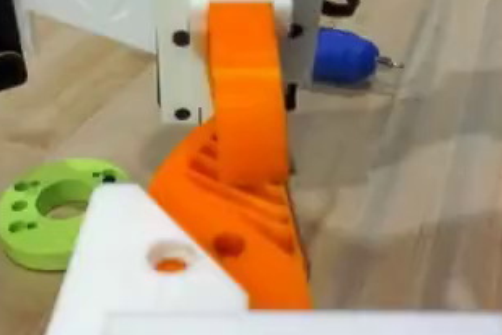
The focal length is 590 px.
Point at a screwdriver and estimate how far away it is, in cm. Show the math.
Position in the image: (348, 59)
Endpoints: (355, 84), (362, 37)
Span in pixels = √((362 − 355)² + (84 − 37)²) = 48 px
Physical span ≈ 4.1 cm
Distance = focal length × physical span / span in pixels = 590 × 4.1 / 48 = 50.4 cm
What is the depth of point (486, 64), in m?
0.564
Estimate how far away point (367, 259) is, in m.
0.367
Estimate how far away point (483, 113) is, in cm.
49.7
